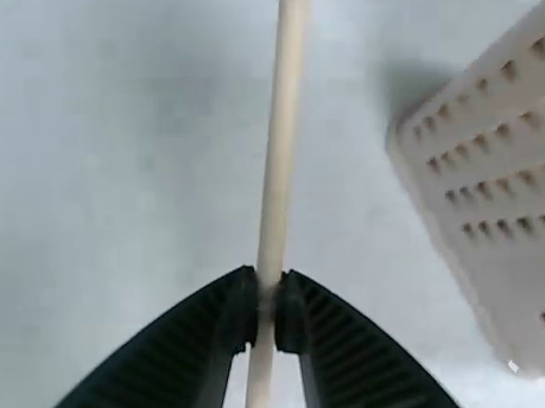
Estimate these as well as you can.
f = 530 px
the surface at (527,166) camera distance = 6.3 inches
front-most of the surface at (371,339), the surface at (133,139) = the surface at (371,339)
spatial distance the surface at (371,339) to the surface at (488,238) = 5.0 inches
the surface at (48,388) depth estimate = 9.7 inches
